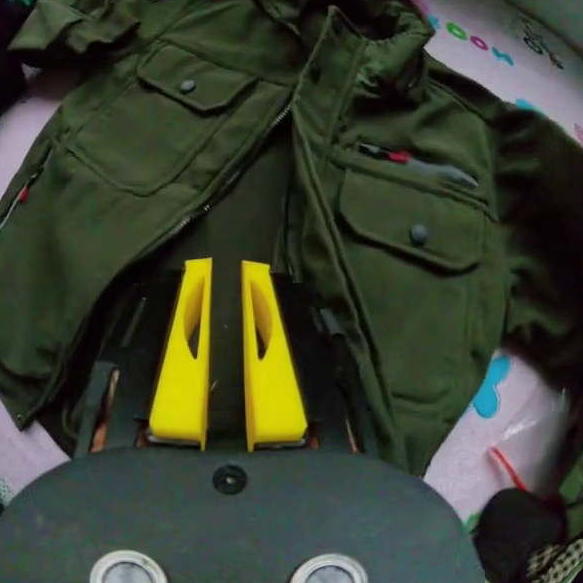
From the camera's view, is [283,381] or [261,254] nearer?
[283,381]

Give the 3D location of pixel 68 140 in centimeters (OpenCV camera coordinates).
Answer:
(-22.4, -15.3, 19.6)

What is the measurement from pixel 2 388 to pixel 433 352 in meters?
0.401

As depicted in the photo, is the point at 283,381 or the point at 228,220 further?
the point at 228,220

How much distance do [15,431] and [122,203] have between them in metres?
0.285

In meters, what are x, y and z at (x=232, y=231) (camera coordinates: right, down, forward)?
(-0.049, -0.050, 0.225)

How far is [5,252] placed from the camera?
0.596 feet

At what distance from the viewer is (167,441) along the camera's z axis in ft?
0.183

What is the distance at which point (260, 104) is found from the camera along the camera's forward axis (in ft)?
0.737

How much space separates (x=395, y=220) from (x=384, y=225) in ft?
0.038

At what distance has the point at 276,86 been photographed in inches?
8.89

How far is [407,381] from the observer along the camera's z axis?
20.7 centimetres

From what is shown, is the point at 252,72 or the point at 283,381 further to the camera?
the point at 252,72

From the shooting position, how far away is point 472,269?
22.4 cm

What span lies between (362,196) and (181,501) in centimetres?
23.6

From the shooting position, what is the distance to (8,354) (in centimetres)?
16.3

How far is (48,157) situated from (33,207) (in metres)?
0.059

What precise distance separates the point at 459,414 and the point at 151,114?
386mm

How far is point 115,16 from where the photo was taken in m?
0.182

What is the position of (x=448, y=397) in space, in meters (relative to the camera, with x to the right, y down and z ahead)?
(0.127, 0.085, 0.202)

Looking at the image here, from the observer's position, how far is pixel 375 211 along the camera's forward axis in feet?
0.748
